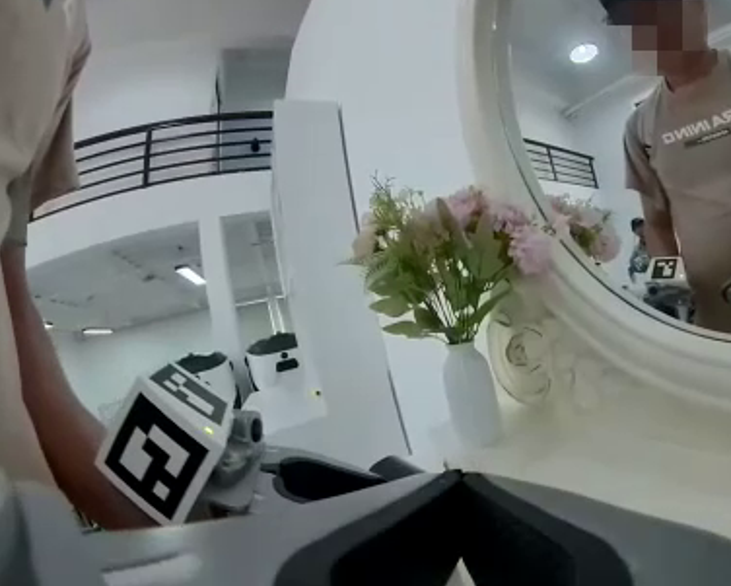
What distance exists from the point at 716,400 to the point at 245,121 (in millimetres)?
4327

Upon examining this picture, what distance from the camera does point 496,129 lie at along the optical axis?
12.97 inches

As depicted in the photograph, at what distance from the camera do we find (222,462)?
0.163 m

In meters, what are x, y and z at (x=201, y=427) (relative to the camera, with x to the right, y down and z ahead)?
(-0.095, 0.069, 0.154)

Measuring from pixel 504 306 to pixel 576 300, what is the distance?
11.6cm

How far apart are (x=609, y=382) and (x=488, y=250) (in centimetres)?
18.4

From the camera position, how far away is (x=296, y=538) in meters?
0.061

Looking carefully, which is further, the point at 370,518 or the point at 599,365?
the point at 599,365

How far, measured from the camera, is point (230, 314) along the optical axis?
2.841 m

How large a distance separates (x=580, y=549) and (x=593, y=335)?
0.248 meters

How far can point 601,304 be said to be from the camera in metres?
0.211

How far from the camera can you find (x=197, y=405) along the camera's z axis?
0.576ft

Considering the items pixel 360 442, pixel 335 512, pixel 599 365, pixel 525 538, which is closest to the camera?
pixel 525 538

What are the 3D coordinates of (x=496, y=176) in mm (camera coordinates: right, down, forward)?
(150, -147, 326)

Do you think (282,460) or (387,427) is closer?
(282,460)

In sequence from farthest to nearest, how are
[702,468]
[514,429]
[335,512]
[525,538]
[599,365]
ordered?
[514,429] > [599,365] > [702,468] > [335,512] > [525,538]

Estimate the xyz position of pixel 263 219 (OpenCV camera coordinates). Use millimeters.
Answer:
(-1145, -818, 3396)

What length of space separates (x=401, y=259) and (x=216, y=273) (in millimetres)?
2922

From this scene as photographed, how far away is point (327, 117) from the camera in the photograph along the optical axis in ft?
3.678

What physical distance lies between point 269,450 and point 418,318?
0.203 meters

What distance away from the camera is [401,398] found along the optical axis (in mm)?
1010

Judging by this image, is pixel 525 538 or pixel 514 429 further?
pixel 514 429

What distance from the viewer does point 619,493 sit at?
0.449 ft
